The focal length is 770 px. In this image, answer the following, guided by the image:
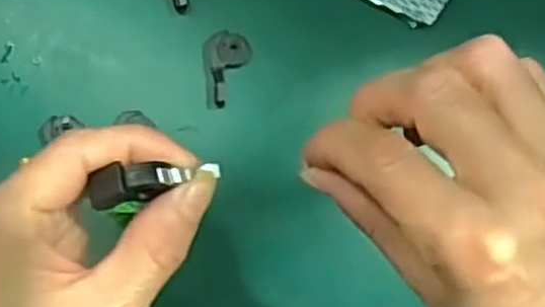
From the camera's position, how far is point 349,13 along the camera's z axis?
49.0cm

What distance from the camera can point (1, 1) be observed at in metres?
0.484

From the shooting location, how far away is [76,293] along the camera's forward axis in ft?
0.716

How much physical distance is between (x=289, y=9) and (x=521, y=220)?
30.2 cm

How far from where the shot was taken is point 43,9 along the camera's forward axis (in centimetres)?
48.7

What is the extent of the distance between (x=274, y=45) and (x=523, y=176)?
0.289 metres

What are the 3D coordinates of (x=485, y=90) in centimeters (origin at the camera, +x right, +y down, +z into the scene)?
(5.9, -1.7, 22.6)

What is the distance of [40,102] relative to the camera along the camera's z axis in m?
0.484

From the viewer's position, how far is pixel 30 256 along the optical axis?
0.691 ft

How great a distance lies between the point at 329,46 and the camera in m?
0.492

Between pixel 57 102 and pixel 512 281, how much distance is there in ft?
1.131

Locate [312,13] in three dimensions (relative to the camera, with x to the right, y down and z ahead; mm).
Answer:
(24, -87, 490)

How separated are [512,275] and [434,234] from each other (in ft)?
0.074

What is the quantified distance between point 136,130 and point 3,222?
0.047 metres

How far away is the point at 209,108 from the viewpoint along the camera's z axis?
48.5cm

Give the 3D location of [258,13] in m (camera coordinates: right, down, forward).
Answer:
(-0.009, -0.087, 0.489)

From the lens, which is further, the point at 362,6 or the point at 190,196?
the point at 362,6

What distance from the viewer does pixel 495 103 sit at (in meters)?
0.226

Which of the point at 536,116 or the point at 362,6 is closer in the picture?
the point at 536,116

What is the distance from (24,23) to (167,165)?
0.983 ft

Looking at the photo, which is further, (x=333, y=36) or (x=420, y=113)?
(x=333, y=36)
